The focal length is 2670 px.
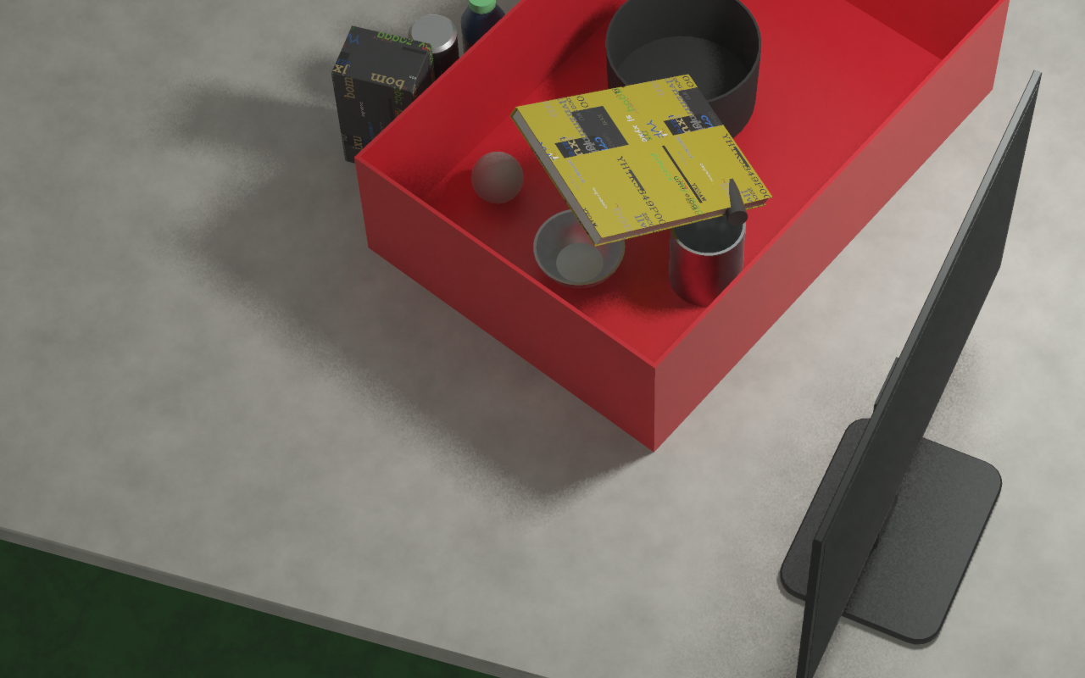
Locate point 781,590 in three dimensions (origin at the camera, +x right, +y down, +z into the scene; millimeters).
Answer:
(240, 252, 2671)

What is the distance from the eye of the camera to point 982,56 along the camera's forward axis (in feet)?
9.46

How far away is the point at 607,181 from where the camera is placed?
2.69 metres

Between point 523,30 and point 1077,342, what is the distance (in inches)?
26.77

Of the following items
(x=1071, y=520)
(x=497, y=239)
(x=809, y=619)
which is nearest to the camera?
(x=809, y=619)

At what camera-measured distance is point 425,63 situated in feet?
9.30

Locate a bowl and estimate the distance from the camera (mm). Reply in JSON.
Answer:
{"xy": [574, 253], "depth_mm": 2880}

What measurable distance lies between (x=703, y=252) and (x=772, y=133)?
0.585 feet

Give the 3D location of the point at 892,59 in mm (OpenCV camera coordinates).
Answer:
(394, -315, 3007)

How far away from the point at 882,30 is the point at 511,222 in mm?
491

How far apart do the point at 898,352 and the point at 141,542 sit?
813 millimetres

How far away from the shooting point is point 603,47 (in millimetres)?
3029

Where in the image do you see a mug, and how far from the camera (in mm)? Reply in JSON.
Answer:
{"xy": [705, 258], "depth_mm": 2765}

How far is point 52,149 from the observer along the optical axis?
2.98 m

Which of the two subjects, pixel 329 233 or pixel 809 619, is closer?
pixel 809 619

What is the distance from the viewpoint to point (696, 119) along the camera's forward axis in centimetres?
281.7

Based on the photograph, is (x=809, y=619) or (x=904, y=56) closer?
(x=809, y=619)

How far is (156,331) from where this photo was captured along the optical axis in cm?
285.2

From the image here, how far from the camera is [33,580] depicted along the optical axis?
3.63 meters
